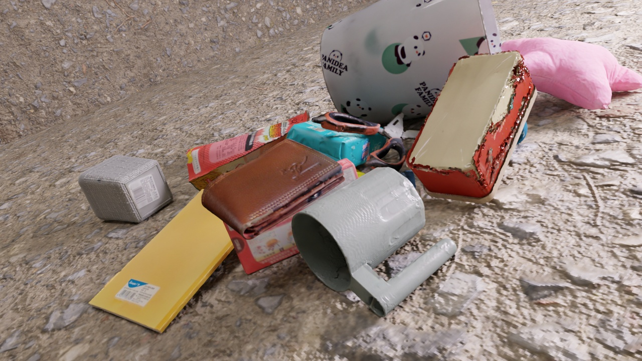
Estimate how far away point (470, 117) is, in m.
0.47
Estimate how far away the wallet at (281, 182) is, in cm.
46.3
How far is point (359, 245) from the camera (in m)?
0.39
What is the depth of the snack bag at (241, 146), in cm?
73.8
